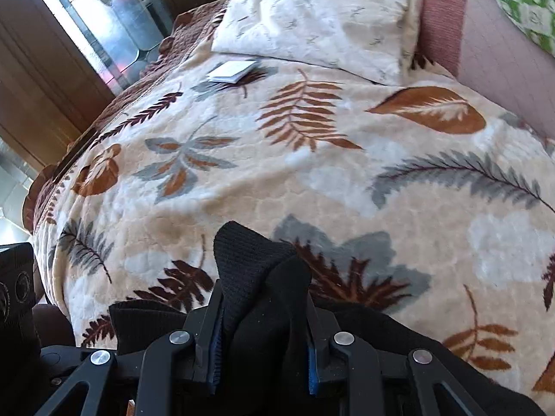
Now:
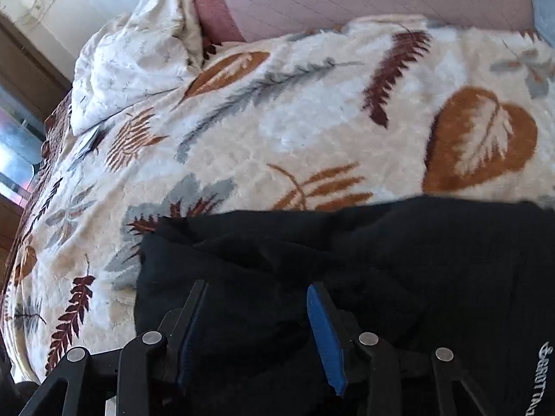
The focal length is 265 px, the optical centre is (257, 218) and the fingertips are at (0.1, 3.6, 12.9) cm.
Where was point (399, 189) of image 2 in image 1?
[524, 372]
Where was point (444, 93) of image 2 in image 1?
out of view
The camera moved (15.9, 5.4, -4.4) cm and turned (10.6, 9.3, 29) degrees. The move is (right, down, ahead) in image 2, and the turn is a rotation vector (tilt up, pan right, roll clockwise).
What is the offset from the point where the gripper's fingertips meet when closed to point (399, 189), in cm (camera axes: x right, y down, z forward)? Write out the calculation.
Same point in image 1: (524, 372)
Lens distortion: too large to triangulate
Depth by eye ≈ 17.5 cm
Right of the camera ≈ 10.5 cm
Down from the camera ≈ -2.1 cm
Offset = (right, down, depth) - fingertips = (10.5, -2.1, 17.5) - (0.1, 3.6, 12.9) = (10.4, -5.7, 4.6) cm
Between the fingers? no
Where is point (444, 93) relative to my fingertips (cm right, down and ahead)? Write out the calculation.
Same point in image 1: out of view, so can't triangulate
Depth by eye ≈ 19.1 cm
Right of the camera ≈ 18.5 cm
Down from the camera ≈ -12.3 cm
Offset = (right, down, depth) - fingertips = (18.5, -12.3, 19.1) - (0.1, 3.6, 12.9) = (18.4, -15.9, 6.2) cm
Between the fingers? no
